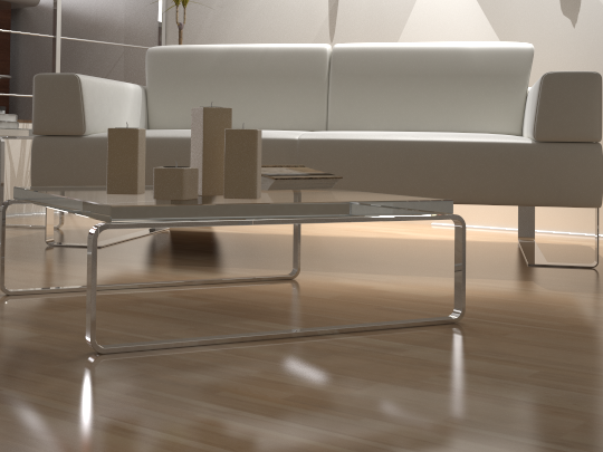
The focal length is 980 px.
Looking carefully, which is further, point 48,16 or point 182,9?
point 48,16

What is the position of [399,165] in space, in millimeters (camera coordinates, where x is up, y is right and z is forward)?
(182, 289, 2929)

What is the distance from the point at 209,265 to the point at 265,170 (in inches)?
26.4

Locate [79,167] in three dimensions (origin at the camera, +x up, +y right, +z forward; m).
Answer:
(0.19, -0.71, 3.11)

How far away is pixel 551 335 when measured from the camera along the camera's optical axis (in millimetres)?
1938

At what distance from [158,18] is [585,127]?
311cm

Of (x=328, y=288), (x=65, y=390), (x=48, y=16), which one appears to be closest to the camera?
(x=65, y=390)

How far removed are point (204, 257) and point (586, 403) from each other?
178 cm

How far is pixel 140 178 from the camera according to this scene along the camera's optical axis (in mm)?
2009

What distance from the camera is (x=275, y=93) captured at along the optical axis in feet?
11.8

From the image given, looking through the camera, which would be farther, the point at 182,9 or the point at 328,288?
the point at 182,9

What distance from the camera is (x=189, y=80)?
3.67m

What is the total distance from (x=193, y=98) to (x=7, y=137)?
850 mm

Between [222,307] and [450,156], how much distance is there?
1.03m

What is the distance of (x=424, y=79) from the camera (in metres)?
3.52

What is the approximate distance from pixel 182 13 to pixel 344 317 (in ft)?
11.5

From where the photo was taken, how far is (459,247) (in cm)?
204

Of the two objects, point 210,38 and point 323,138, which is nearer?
point 323,138

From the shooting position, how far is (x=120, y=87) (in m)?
3.44

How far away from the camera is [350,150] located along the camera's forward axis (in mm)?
2954

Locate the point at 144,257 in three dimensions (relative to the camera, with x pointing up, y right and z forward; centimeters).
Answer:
(-10, -49, 304)

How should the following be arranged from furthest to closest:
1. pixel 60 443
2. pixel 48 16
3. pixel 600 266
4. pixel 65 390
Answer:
pixel 48 16
pixel 600 266
pixel 65 390
pixel 60 443

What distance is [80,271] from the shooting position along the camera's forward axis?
2.68 m
